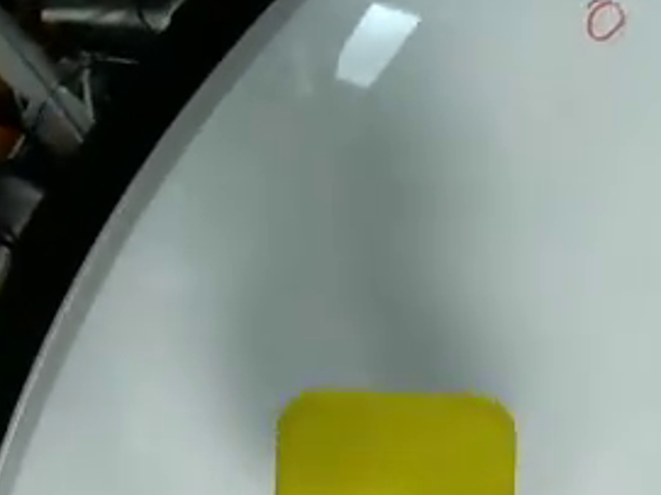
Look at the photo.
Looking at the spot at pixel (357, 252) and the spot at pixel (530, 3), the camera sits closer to the spot at pixel (357, 252).
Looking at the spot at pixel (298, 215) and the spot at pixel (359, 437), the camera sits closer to the spot at pixel (359, 437).
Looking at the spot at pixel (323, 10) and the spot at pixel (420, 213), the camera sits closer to the spot at pixel (420, 213).
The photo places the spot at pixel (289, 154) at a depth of 22.0 cm.
